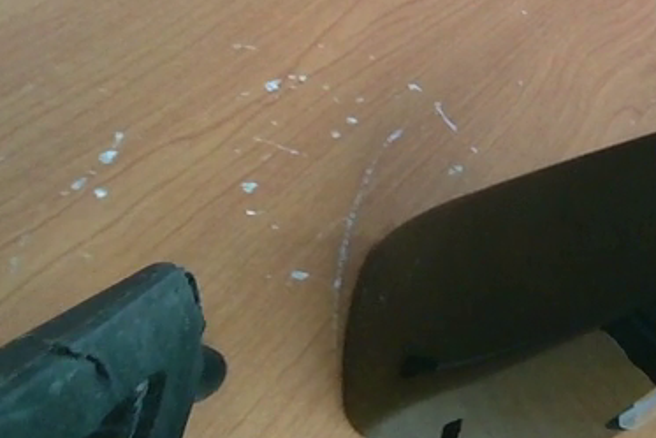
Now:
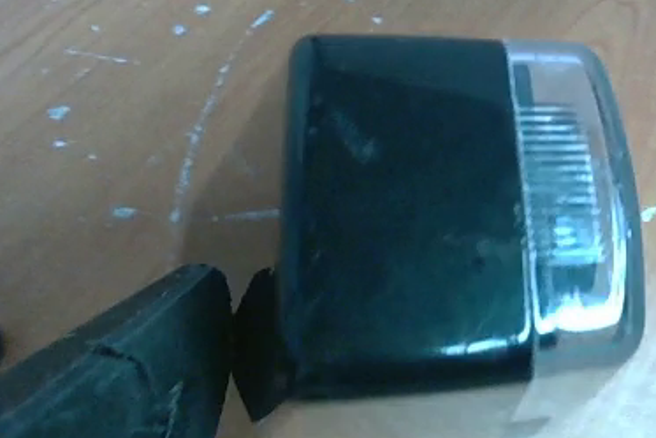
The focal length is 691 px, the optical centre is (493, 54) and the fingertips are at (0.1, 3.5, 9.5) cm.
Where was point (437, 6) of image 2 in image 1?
[514, 145]
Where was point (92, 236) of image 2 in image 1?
[276, 291]
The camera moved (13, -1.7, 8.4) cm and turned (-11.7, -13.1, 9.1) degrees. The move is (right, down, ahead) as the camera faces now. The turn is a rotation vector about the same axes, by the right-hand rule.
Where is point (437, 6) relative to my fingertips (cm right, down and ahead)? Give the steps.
Match in image 1: (514, 145)
Lens distortion: small
With the camera's turn undone = (514, 145) rotated by (11.7, 13.1, -9.1) degrees = (679, -14)
Disparity in x = 679 - 437 = 242 px
Pixels from centre = 679 - 493 = 186 px
Depth = (focal length × move right - pixels from centre × move ahead) / disparity = (691 × 13 - 186 × 8.4) / 242 = (8983 - 1562.4) / 242 = 7420.6 / 242 = 30.7 cm
Right of the camera = (x - centre x) × depth / focal length = (437 - 493) × 30.7 / 691 = -2.5 cm
Down from the camera = (y - centre y) × depth / focal length = (6 - 54) × 30.7 / 691 = -2.1 cm
From the fingertips = (right, down, depth) - fingertips = (-2.5, -2.1, 30.7) - (0.1, 3.5, 9.5) = (-2.6, -5.6, 21.2) cm
Between the fingers? no
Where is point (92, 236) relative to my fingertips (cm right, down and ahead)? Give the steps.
Match in image 1: (276, 291)
Lens distortion: small
With the camera's turn undone = (276, 291) rotated by (11.7, 13.1, -9.1) degrees = (472, 152)
Disparity in x = 472 - 92 = 380 px
Pixels from centre = 472 - 493 = -21 px
Depth = (focal length × move right - pixels from centre × move ahead) / disparity = (691 × 13 - (-21) × 8.4) / 380 = (8983 - (-176.4)) / 380 = 9159.4 / 380 = 24.1 cm
Right of the camera ≈ -14.2 cm
Down from the camera ≈ 6.4 cm
From the fingertips = (right, down, depth) - fingertips = (-14.2, 6.4, 24.1) - (0.1, 3.5, 9.5) = (-14.3, 2.9, 14.6) cm
Between the fingers? no
